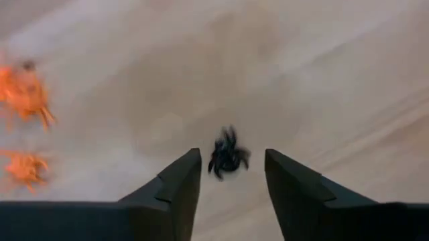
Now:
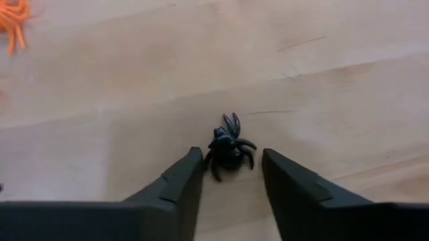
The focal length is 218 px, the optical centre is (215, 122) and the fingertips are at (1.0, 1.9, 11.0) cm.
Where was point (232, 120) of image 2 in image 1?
[230, 130]
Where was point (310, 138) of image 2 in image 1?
[299, 128]
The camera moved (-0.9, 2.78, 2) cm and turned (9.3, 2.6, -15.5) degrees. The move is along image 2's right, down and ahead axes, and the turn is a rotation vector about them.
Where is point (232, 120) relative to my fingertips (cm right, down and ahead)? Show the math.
Match in image 1: (230, 130)
Lens distortion: small
Without the rotation = (230, 130) rotated by (-9.3, -2.6, 15.5) degrees = (213, 168)
Disparity in y = 168 - 120 = 48 px
Pixels from centre = 168 - 122 = 46 px
Depth = (focal length * move down - pixels from centre * move ahead) / disparity = (218 * 2.78 - 46 * 2) / 48 = (606.04 - 92) / 48 = 514.04 / 48 = 10.7 cm
Right of the camera = (x - centre x) * depth / focal length = (232 - 215) * 10.7 / 218 = 0.8 cm
Down from the camera = (y - centre y) * depth / focal length = (120 - 122) * 10.7 / 218 = -0.1 cm
From the fingertips = (right, down, depth) - fingertips = (0.8, -0.1, 10.7) - (1.0, 1.9, 11.0) = (-0.2, -2.0, -0.3) cm
Between the fingers? no
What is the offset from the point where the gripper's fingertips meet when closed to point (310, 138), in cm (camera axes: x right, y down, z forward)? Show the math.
Match in image 1: (299, 128)
Lens distortion: small
Without the rotation = (299, 128) rotated by (-9.3, -2.6, 15.5) degrees = (280, 184)
Disparity in y = 184 - 138 = 46 px
Pixels from centre = 184 - 122 = 62 px
Depth = (focal length * move down - pixels from centre * move ahead) / disparity = (218 * 2.78 - 62 * 2) / 46 = (606.04 - 124) / 46 = 482.04 / 46 = 10.5 cm
Right of the camera = (x - centre x) * depth / focal length = (310 - 215) * 10.5 / 218 = 4.6 cm
Down from the camera = (y - centre y) * depth / focal length = (138 - 122) * 10.5 / 218 = 0.8 cm
From the fingertips = (right, down, depth) - fingertips = (4.6, 0.8, 10.5) - (1.0, 1.9, 11.0) = (3.6, -1.1, -0.5) cm
Between the fingers? maybe
